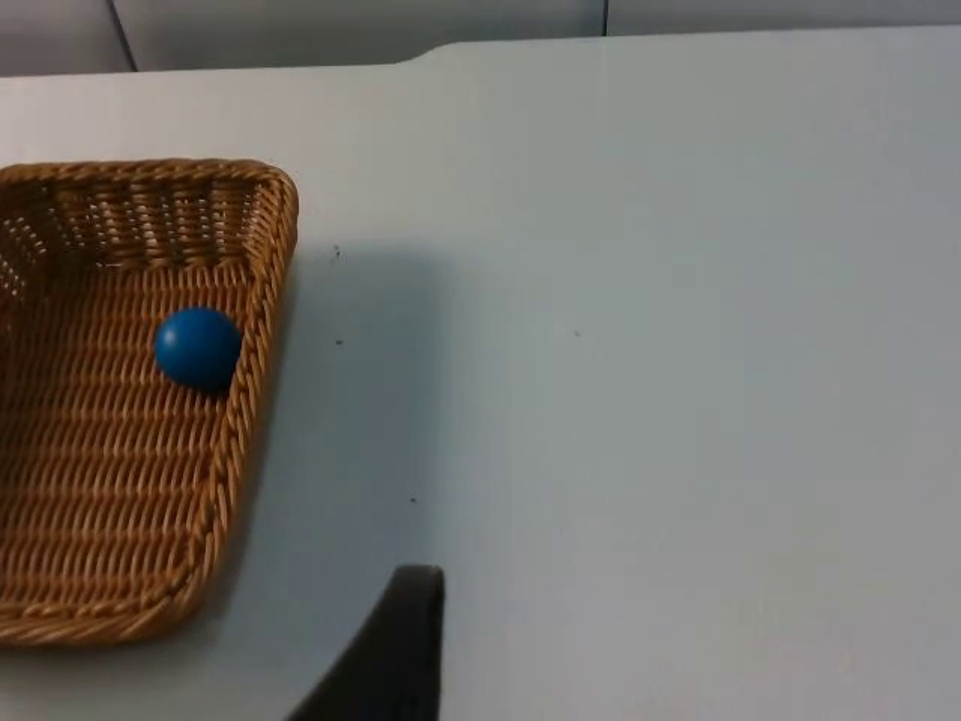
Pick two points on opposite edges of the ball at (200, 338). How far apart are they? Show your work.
Physical span ≈ 4.3 cm
Edge pixels: (183, 386), (211, 310)
Span in pixels = √((211 − 183)² + (386 − 310)²) = 81 px
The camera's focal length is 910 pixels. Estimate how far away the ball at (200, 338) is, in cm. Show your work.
Depth = focal length × physical span ÷ span in pixels = 910 × 4.3 ÷ 81 = 48.3 cm
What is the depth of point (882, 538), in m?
0.44
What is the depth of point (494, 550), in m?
0.44
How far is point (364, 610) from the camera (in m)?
0.42
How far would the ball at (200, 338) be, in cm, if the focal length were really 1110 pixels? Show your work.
Depth = focal length × physical span ÷ span in pixels = 1110 × 4.3 ÷ 81 = 58.9 cm
